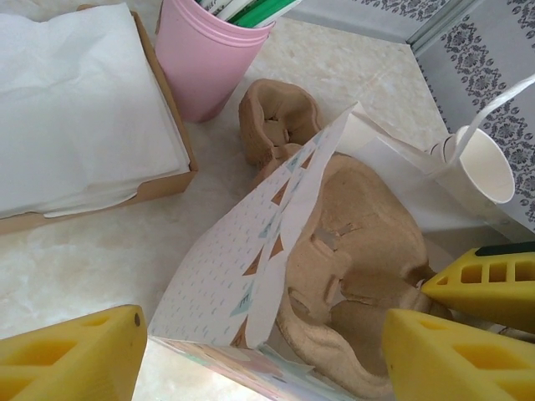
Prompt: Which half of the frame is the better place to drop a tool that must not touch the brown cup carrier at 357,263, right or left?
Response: left

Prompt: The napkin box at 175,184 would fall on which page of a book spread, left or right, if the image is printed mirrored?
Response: right

